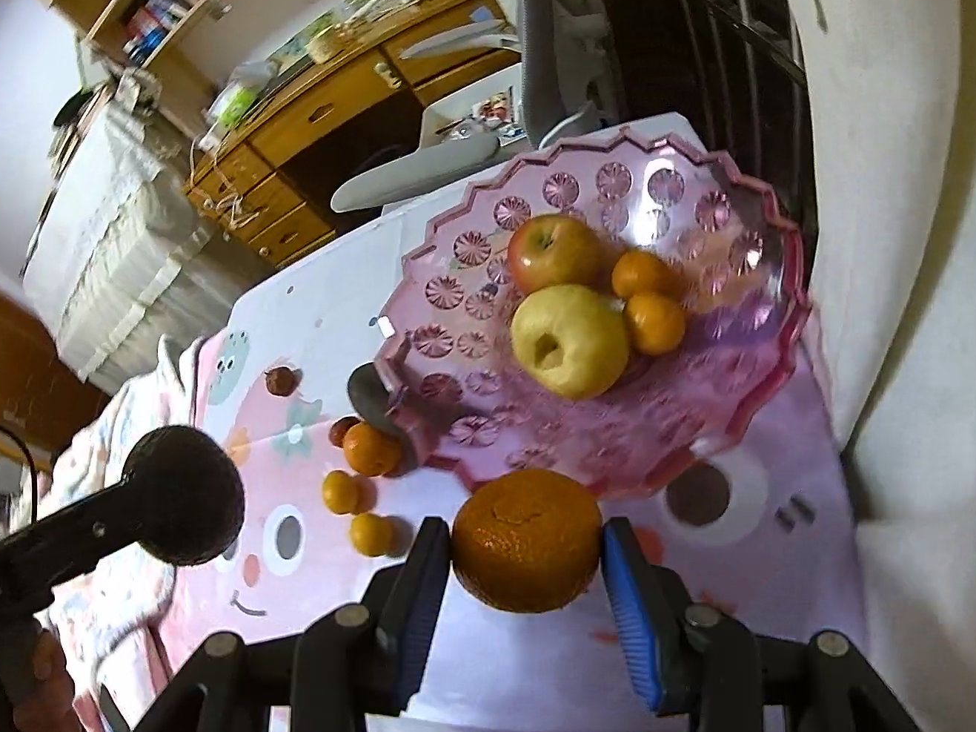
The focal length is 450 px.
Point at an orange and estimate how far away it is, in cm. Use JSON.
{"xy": [527, 541], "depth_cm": 11.0}
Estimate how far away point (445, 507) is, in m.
0.316
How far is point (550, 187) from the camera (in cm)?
32.9
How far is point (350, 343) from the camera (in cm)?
42.6
